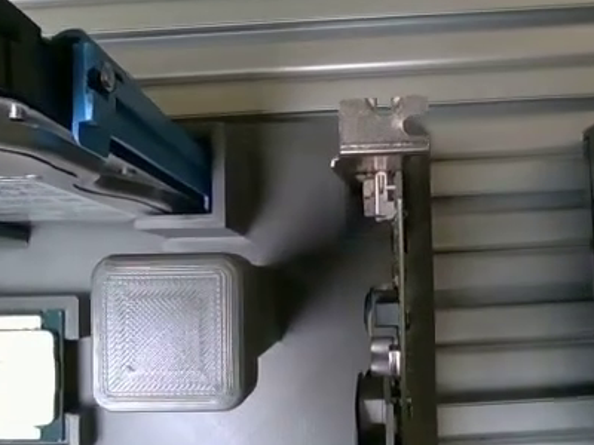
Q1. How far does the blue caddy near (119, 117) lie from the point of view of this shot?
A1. 141 mm

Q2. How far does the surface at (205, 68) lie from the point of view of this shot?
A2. 264 mm

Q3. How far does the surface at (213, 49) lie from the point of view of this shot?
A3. 265 mm

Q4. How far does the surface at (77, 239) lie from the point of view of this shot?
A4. 254 mm

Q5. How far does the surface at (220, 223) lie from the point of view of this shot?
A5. 212 mm

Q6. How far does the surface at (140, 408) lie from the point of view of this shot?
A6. 107 mm

